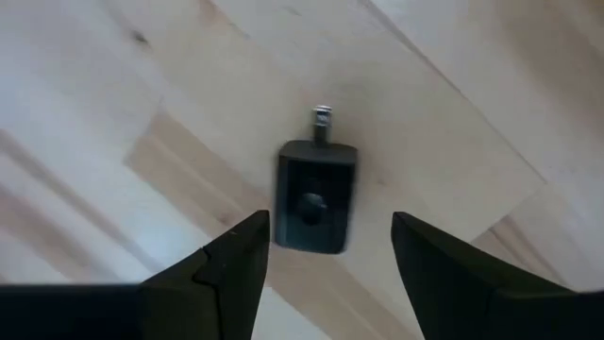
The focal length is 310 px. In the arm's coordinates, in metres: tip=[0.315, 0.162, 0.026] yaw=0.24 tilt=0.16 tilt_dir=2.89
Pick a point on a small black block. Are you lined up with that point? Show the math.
Small black block: at (317, 196)
Spot straight below the gripper: (334, 210)
Offset right in the image ~ -0.007 m
Offset up in the image ~ 0.005 m
Image right, in the arm's axes = (cos(yaw), sin(yaw)) = (cos(0.24), sin(0.24)) = (0.971, 0.238)
Image up, in the arm's axes = (-sin(yaw), cos(yaw)) = (-0.238, 0.971)
Move = offset right * image right + offset up * image up = -0.007 * (0.971, 0.238) + 0.005 * (-0.238, 0.971) = (-0.008, 0.003) m
Target = tip + move = (0.315, 0.162) + (-0.008, 0.003) = (0.307, 0.165) m
Distance to move = sqrt((-0.008)**2 + 0.003**2) = 0.009 m
Lined up (within 0.02 m)? 0.009 < 0.02, so yes
